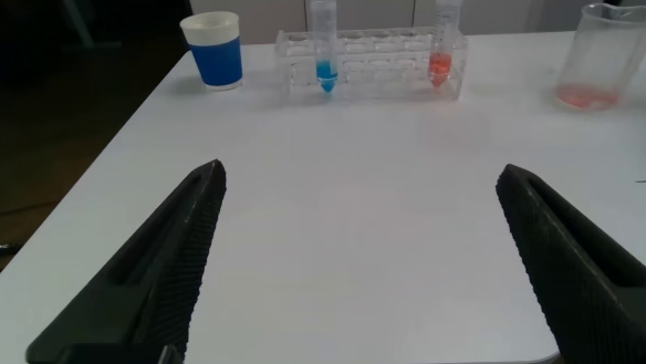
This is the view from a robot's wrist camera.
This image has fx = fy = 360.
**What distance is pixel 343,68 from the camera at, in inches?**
About 18.0 inches

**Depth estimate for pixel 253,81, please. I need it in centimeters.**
About 54.3 centimeters

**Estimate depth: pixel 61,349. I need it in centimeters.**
About 6.0 centimeters

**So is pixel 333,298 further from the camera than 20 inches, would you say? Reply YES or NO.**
NO

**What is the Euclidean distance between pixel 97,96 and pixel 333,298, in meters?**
About 2.591 meters

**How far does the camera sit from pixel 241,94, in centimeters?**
About 51.2 centimeters

